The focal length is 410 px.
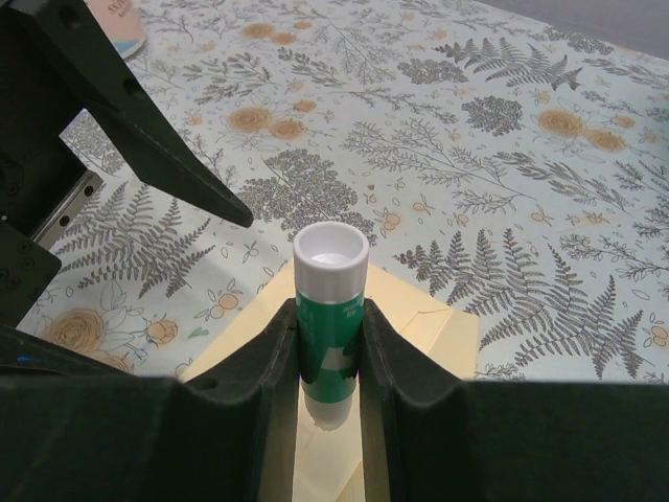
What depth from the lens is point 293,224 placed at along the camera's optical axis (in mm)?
307

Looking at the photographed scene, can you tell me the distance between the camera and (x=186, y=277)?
28.0cm

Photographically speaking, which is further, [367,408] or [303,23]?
[303,23]

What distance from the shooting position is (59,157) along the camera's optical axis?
7.97 inches

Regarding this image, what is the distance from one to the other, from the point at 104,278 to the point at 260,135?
0.18 meters

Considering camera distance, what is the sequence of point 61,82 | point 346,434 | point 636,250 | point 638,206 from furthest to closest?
point 638,206 → point 636,250 → point 346,434 → point 61,82

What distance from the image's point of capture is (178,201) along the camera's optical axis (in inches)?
12.78

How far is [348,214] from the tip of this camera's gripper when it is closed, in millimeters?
170

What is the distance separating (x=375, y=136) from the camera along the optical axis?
1.205 ft

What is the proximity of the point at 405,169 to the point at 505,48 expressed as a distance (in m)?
0.24

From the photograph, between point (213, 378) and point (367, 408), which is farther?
point (367, 408)

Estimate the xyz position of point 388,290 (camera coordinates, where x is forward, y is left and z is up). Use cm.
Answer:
(27.0, -3.5, -2.3)

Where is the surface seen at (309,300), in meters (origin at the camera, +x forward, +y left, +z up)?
(0.109, 0.007, -0.012)

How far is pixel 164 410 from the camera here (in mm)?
36

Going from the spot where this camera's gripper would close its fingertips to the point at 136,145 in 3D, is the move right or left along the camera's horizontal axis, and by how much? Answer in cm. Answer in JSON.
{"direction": "left", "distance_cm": 9.1}

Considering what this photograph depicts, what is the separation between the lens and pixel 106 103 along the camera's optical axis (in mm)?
169

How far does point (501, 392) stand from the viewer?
34mm

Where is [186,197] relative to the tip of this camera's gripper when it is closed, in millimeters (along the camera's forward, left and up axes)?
(66, 77, 50)

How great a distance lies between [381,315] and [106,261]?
0.24 meters

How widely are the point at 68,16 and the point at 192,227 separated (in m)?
0.17

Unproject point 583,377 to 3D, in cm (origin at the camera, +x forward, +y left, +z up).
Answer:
(23.3, -14.2, -6.9)

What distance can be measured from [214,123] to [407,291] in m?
0.25

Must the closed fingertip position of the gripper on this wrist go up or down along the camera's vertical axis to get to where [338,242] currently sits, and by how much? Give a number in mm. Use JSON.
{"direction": "up", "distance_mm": 23}

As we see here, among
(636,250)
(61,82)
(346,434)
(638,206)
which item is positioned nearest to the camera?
(61,82)

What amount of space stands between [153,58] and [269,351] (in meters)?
0.48

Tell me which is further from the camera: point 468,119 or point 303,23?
point 303,23

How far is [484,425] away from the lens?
37 millimetres
